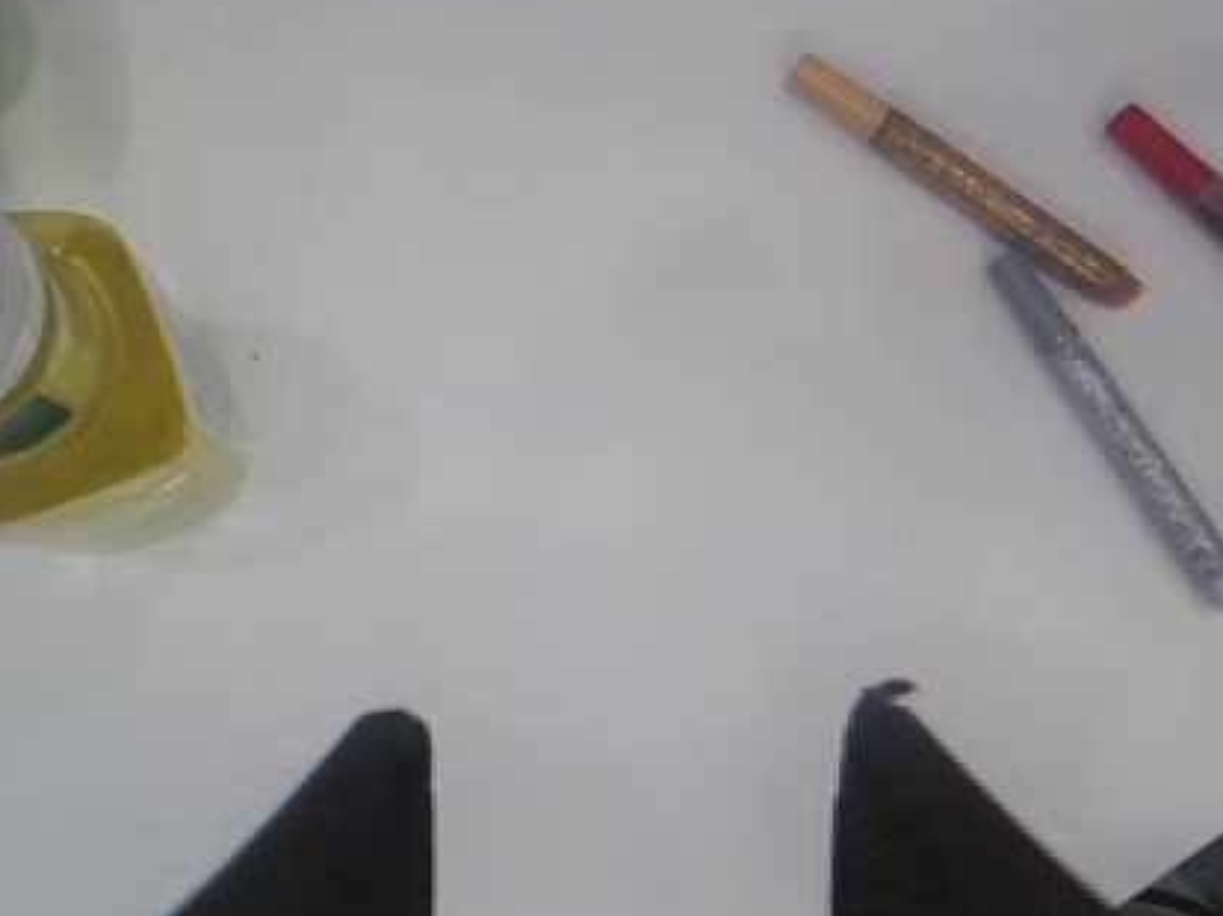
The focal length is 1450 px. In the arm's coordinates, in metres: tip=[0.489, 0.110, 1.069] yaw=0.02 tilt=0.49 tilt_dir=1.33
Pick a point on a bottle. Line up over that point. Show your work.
Bottle: at (7, 367)
Where the gripper would land: (476, 648)
Error right in the picture ≈ -0.083 m
Error up in the picture ≈ 0.053 m
Picture right, in the arm's axes = (cos(yaw), sin(yaw)) = (cos(0.02), sin(0.02)) = (1.000, 0.020)
Picture up, in the arm's axes = (-sin(yaw), cos(yaw)) = (-0.020, 1.000)
Move = error right · picture right + error up · picture up = -0.083 · (1.000, 0.020) + 0.053 · (-0.020, 1.000) = (-0.084, 0.051) m
Goal = tip + move = (0.489, 0.110) + (-0.084, 0.051) = (0.405, 0.161) m
Length of the move = √((-0.084)² + 0.051²) = 0.098 m
Lined up before the move (within 0.02 m)? 0.098 ≥ 0.02, so no
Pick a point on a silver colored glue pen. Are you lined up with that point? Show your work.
Silver colored glue pen: at (1150, 477)
Where the gripper would land: (476, 648)
Error right in the picture ≈ 0.206 m
Error up in the picture ≈ 0.053 m
Picture right, in the arm's axes = (cos(yaw), sin(yaw)) = (cos(0.02), sin(0.02)) = (1.000, 0.020)
Picture up, in the arm's axes = (-sin(yaw), cos(yaw)) = (-0.020, 1.000)
Move = error right · picture right + error up · picture up = 0.206 · (1.000, 0.020) + 0.053 · (-0.020, 1.000) = (0.205, 0.057) m
Goal = tip + move = (0.489, 0.110) + (0.205, 0.057) = (0.694, 0.167) m
Length of the move = √(0.205² + 0.057²) = 0.213 m
Lined up (within 0.02 m)? 0.213 ≥ 0.02, so no
